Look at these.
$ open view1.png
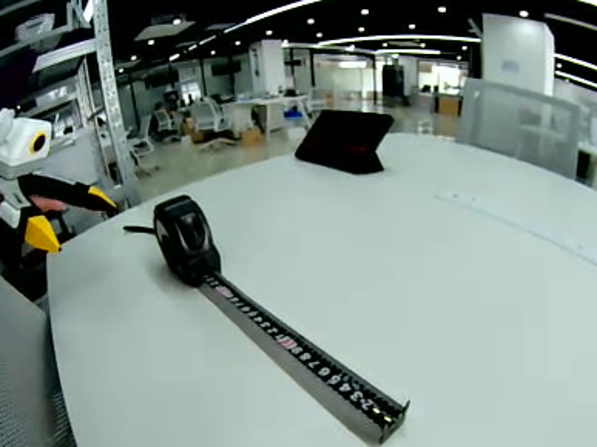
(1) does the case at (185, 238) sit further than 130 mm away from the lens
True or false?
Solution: True.
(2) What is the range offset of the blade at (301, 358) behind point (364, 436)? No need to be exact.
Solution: 52 mm.
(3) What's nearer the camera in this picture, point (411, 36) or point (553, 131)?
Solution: Point (553, 131).
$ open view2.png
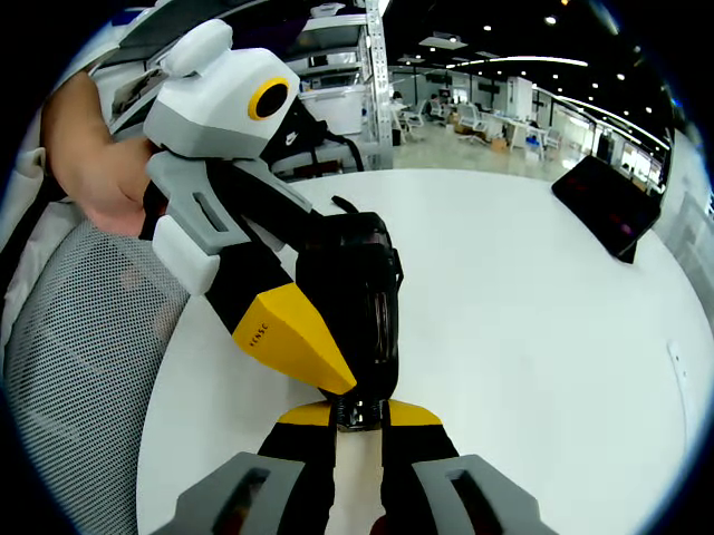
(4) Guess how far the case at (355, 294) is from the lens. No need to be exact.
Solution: 108 mm.
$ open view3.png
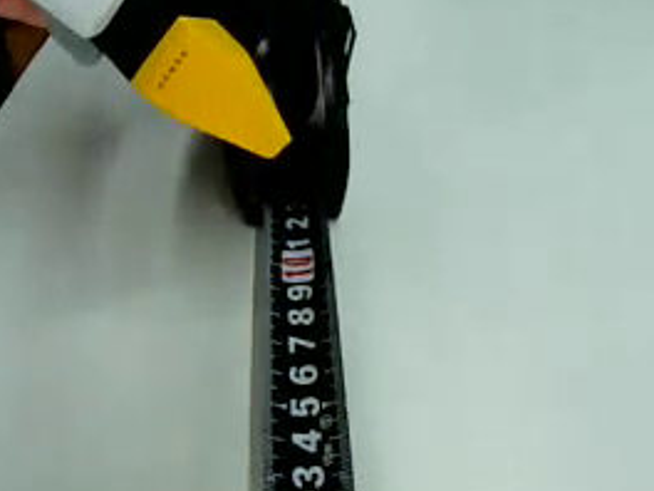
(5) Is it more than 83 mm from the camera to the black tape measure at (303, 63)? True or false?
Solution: True.
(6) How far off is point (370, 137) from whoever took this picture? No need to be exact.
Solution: 231 mm.
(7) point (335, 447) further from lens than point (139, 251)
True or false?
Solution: False.
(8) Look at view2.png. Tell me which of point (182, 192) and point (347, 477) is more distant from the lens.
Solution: Point (347, 477).
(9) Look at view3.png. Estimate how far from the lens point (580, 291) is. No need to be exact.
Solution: 176 mm.
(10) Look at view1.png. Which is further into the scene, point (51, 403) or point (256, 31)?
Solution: Point (256, 31).
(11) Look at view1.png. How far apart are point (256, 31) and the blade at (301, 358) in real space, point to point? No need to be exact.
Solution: 6375 mm.
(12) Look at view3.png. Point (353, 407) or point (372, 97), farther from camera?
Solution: Point (372, 97).
